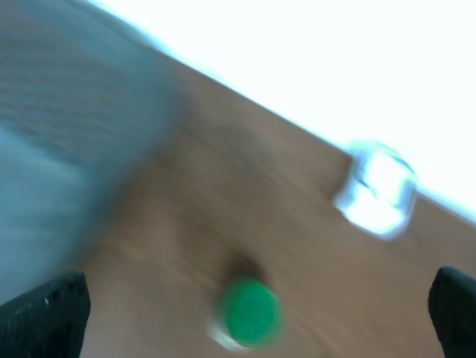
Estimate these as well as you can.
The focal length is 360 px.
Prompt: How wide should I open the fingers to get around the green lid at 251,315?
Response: 7.6 centimetres.

